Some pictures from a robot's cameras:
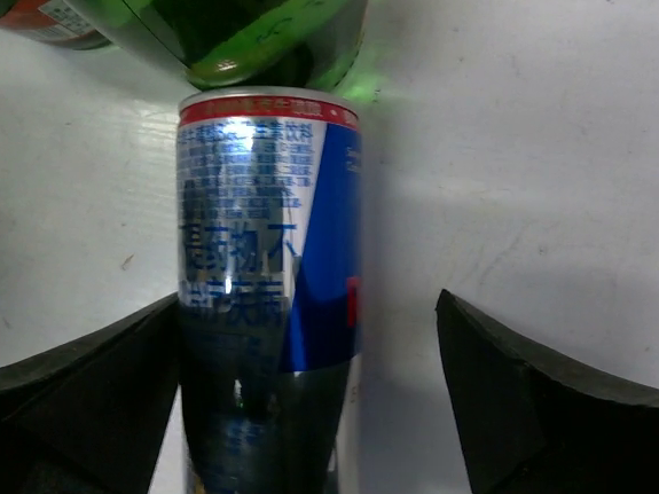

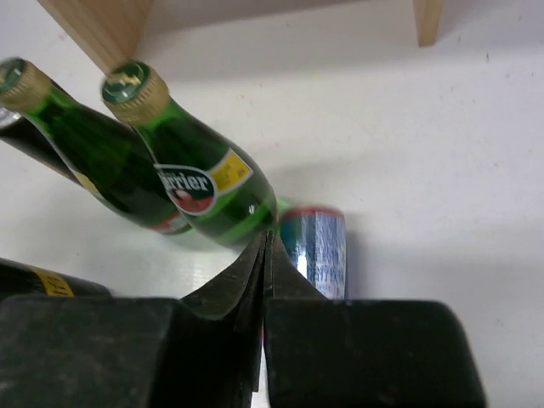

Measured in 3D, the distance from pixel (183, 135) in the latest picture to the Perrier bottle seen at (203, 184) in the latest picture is 33 mm.
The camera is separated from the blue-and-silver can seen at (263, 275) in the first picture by 106 mm.
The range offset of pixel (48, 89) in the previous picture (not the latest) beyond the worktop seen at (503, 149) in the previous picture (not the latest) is 23 mm.
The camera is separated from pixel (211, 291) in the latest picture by 84 mm.
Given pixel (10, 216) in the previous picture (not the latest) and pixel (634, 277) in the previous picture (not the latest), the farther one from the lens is pixel (10, 216) in the previous picture (not the latest).
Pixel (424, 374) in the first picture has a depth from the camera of 153 mm.
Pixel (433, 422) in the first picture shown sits 154 mm from the camera.
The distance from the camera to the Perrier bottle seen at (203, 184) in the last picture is 197 mm.
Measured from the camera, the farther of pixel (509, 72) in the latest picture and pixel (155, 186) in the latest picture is pixel (509, 72) in the latest picture.
